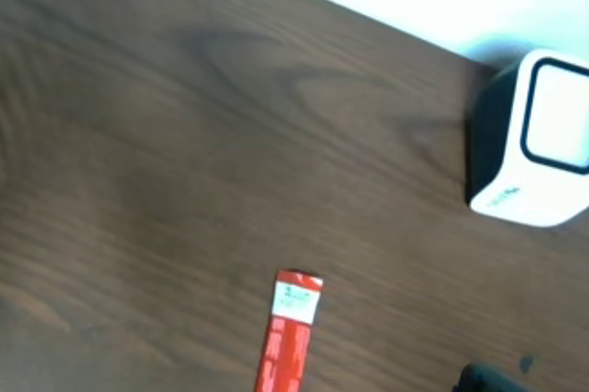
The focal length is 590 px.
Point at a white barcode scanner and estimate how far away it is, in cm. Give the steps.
Position in the image: (540, 118)
Endpoints: (525, 224), (550, 52)
Size in pixels = √((550 − 525)² + (224 − 52)²) = 174 px
Physical size ≈ 14.1 cm
Distance = focal length × physical size ÷ size in pixels = 590 × 14.1 ÷ 174 = 47.8 cm
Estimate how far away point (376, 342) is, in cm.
43.6
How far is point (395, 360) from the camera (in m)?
0.434
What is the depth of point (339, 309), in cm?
43.9
